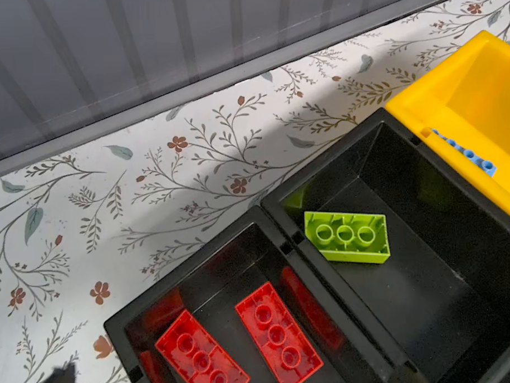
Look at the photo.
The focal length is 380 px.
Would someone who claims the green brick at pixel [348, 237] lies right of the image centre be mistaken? No
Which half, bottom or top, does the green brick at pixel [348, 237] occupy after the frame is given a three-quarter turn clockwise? Top
